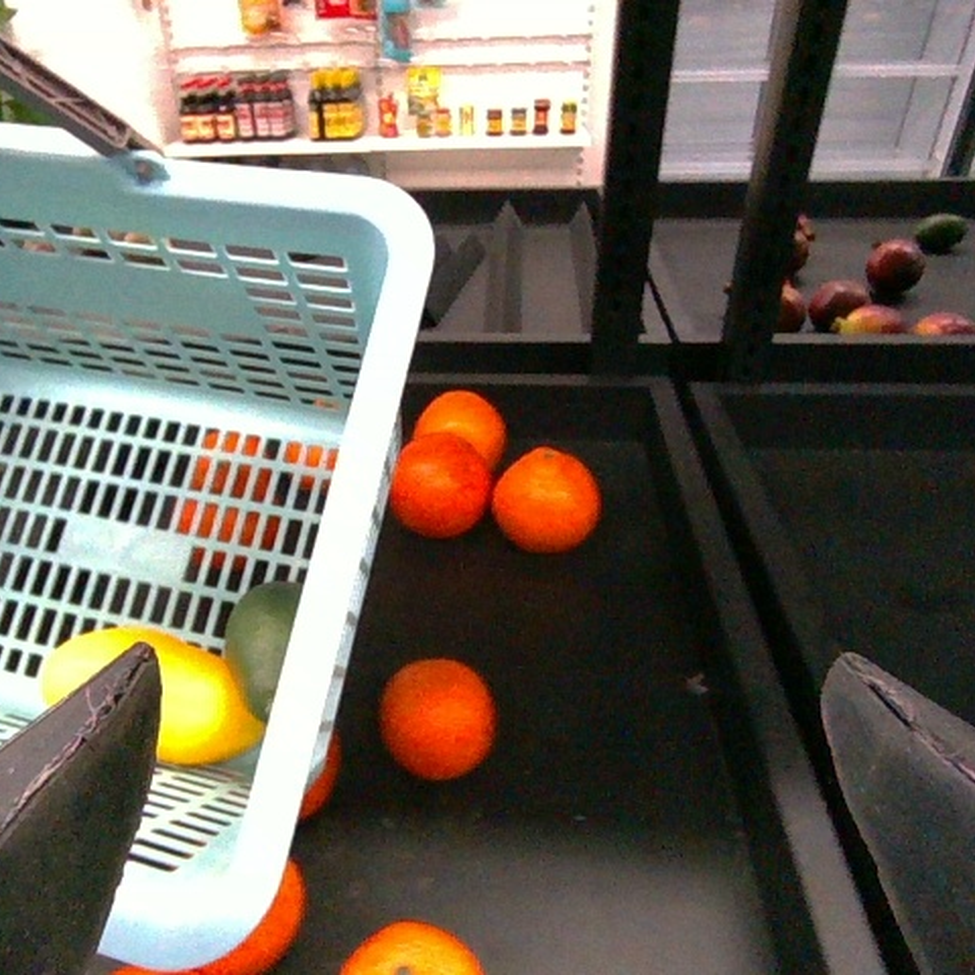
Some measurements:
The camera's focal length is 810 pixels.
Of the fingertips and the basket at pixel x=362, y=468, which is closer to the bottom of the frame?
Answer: The fingertips are closer to the bottom edge than the basket at pixel x=362, y=468.
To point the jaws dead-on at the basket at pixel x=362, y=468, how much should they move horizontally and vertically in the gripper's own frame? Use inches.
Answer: The gripper should go 1.2 inches to the left and 2.6 inches down.
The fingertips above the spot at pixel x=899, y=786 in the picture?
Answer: Yes.
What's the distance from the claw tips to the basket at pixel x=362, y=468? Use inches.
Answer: The basket at pixel x=362, y=468 is 7.6 inches away.
